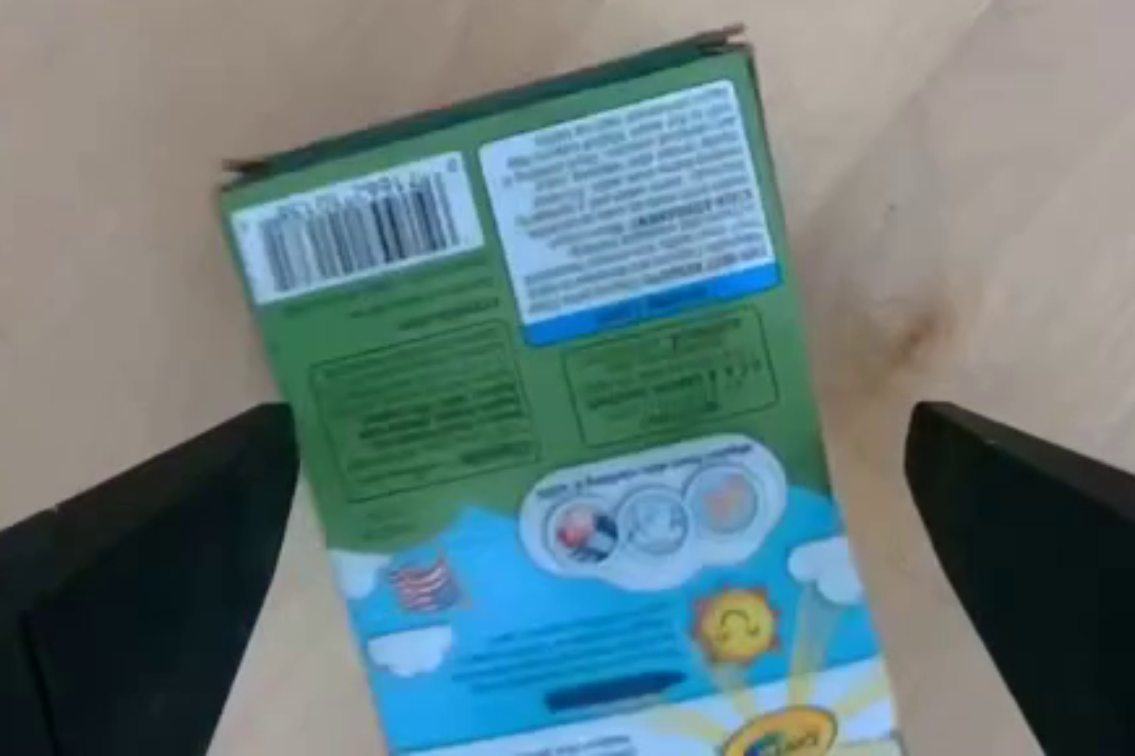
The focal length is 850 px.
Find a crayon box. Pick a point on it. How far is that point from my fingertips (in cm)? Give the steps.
Where the fingertips would meet: at (598, 434), depth ≈ 10.9 cm
Crayon box: at (551, 405), depth ≈ 11.0 cm
Forward = object depth - fingertip depth = 11.0 - 10.9 = 0.1 cm
Right of the fingertips ≈ -0.6 cm
Down from the fingertips ≈ -0.4 cm
Distance = sqrt(forward^2 + right^2 + down^2) = sqrt(0.1^2 + (-0.6)^2 + (-0.4)^2) = 0.7 cm
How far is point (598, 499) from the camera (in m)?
0.111
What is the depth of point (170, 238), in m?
0.140
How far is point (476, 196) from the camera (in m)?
0.107
